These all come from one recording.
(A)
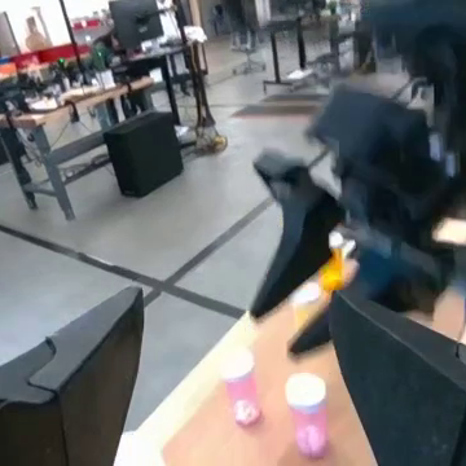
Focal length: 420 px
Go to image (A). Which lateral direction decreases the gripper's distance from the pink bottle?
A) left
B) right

B

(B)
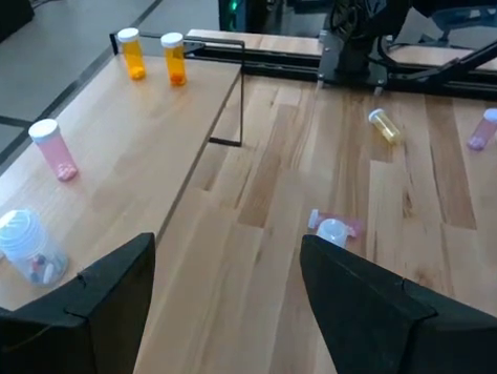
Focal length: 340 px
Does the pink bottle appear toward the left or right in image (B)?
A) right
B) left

B

